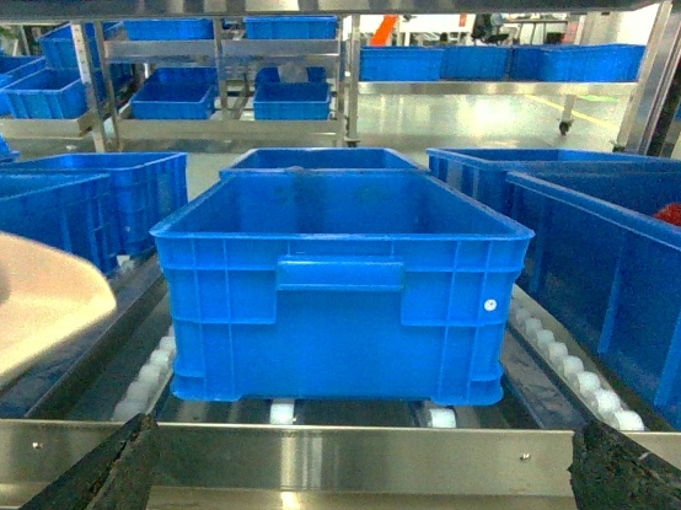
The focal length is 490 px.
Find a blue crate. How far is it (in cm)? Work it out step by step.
Position in the image: (291, 269)
Edge pixels: (169, 283), (511, 288)
Span in the image = √((511 - 169)² + (288 - 283)²) = 342 px
Actual span ≈ 28.9 cm
Depth = focal length × actual span / span in the image = 490 × 28.9 / 342 = 41.4 cm
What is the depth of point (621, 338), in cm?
51.1
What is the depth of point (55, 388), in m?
0.450
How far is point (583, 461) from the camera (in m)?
0.095
